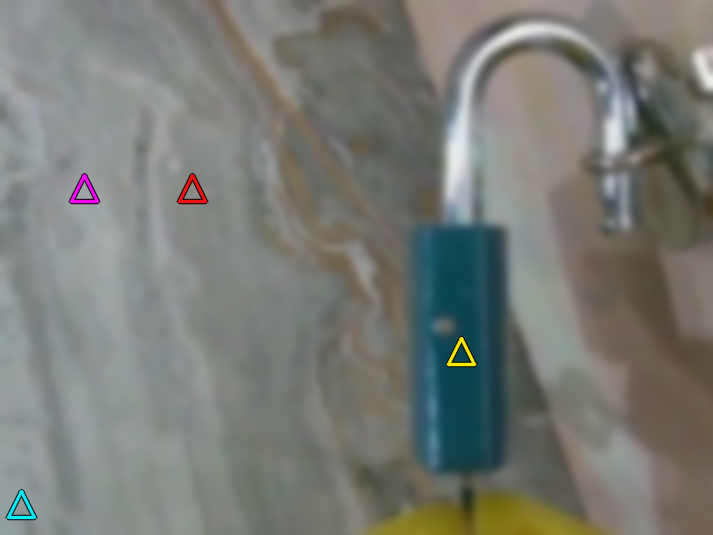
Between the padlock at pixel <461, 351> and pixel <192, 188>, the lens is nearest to the padlock at pixel <461, 351>.
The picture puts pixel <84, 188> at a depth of 127 millimeters.
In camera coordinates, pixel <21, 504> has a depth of 122 millimeters.
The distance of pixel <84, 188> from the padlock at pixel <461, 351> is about 66 millimeters.
